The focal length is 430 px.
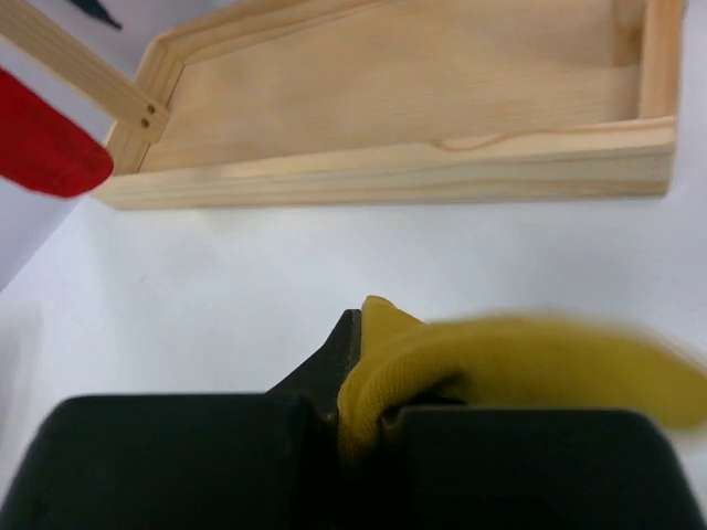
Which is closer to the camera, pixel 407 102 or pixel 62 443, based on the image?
pixel 62 443

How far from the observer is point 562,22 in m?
0.31

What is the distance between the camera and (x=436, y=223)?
306mm

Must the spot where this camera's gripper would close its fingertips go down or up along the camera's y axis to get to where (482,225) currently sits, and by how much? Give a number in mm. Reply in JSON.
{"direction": "up", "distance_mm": 46}

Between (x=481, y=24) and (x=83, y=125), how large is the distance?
1.758 ft

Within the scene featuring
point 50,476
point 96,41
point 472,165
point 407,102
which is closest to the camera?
point 50,476

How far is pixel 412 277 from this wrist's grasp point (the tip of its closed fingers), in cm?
15.4

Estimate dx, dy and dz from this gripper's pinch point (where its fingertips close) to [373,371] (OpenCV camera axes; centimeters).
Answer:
(0.2, 0.3, -5.8)

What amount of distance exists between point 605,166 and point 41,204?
715 mm

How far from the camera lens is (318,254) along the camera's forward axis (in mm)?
350

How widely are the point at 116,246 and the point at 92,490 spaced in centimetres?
55.9

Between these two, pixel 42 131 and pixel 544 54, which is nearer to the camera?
pixel 42 131

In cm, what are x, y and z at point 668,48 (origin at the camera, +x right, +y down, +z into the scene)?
(15.6, -11.0, 21.5)

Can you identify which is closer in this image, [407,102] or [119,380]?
[407,102]

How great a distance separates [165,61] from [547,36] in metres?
0.48

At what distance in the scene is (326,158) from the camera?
0.31m

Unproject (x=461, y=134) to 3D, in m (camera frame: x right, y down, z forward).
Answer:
(0.076, -0.098, 0.319)

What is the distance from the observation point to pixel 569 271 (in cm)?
24.9

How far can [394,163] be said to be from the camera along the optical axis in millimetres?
278

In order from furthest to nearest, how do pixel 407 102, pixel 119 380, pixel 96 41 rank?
pixel 96 41
pixel 119 380
pixel 407 102

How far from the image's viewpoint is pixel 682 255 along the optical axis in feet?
0.73

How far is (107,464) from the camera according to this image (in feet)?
0.10

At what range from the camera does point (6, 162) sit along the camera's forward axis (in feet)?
0.79

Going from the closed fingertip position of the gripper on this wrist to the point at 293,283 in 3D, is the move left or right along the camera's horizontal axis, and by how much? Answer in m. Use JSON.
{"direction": "left", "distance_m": 0.055}

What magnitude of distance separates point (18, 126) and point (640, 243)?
13.83 inches

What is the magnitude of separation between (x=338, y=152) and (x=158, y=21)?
433mm

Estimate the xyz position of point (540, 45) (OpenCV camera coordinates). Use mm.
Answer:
(132, -160, 312)
